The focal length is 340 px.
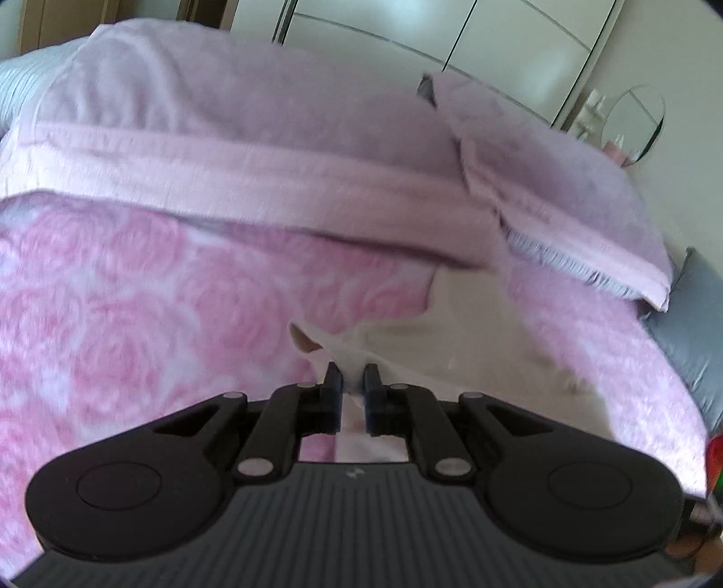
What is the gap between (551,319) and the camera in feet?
1.528

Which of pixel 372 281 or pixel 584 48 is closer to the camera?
pixel 372 281

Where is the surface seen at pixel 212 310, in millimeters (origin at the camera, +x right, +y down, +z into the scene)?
(-128, 16, 277)

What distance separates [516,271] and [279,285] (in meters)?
0.397

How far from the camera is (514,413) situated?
0.263 ft

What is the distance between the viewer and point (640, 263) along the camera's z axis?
536 millimetres

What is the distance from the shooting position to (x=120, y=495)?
42 millimetres

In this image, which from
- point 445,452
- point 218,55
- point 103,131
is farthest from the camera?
point 218,55

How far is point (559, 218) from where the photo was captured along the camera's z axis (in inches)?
18.35

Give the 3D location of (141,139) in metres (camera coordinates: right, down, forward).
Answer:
(-0.222, -0.156, 0.267)

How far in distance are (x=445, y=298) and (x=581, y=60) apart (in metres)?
1.997

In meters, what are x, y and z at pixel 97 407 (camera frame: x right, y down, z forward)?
(-0.186, 0.083, 0.176)

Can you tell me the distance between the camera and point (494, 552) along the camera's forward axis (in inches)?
1.44

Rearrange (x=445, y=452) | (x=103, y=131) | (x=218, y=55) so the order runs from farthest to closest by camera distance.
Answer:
(x=218, y=55) > (x=103, y=131) > (x=445, y=452)

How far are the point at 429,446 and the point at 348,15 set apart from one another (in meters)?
1.776

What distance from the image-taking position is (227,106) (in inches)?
12.00

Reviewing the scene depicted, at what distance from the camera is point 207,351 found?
0.248 metres

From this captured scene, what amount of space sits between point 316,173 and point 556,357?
1.290 feet

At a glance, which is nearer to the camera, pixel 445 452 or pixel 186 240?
pixel 445 452

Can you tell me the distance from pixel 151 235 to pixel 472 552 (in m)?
0.372

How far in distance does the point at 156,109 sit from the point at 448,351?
400 mm

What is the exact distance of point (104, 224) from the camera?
0.290m

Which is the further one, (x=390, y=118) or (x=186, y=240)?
(x=390, y=118)
